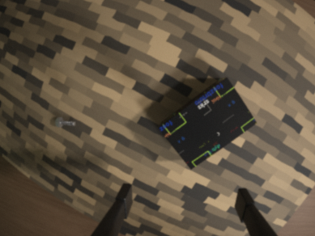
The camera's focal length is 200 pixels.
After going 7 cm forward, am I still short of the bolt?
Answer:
yes
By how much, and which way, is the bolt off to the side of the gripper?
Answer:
left by 16.5 cm
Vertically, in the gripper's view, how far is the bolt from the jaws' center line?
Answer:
up by 3.9 cm
